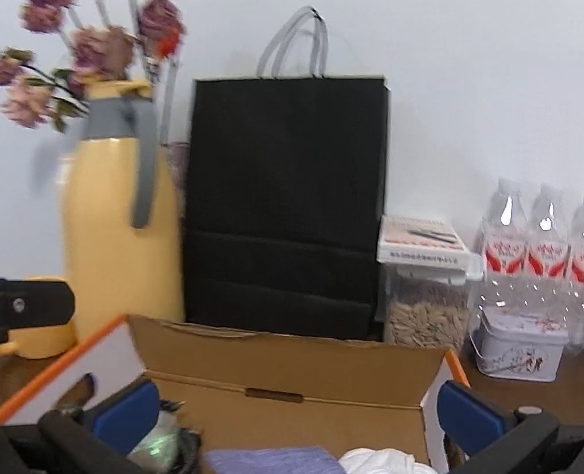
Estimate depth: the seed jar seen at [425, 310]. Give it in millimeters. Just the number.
470

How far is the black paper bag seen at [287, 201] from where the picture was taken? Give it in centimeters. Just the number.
51.6

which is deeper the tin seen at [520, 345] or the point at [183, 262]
point at [183, 262]

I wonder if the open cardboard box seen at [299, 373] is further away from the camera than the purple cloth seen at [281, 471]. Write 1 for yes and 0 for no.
1

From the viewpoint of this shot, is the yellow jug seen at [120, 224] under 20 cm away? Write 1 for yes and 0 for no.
0

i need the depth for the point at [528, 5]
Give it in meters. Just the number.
0.472

